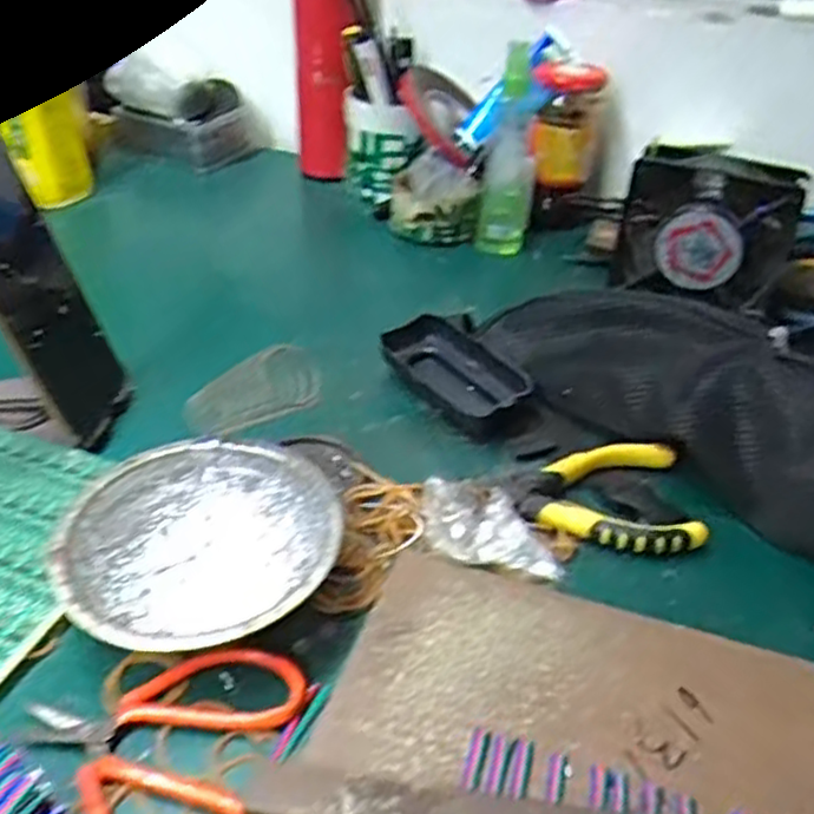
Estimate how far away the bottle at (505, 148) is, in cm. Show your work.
Edge pixels: (527, 42), (498, 255)
Physical size ~ 18.2 cm
Size in pixels = sqrt((527 - 498)**2 + (255 - 42)**2) = 215 px
Focal length ~ 810 px
Depth = focal length * physical size / size in pixels = 810 * 18.2 / 215 = 68.6 cm
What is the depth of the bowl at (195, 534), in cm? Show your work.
Edge pixels: (48, 547), (340, 547)
Physical size ~ 14.0 cm
Size in pixels = 340 - 48 = 292 px
Depth = focal length * physical size / size in pixels = 810 * 14.0 / 292 = 38.8 cm
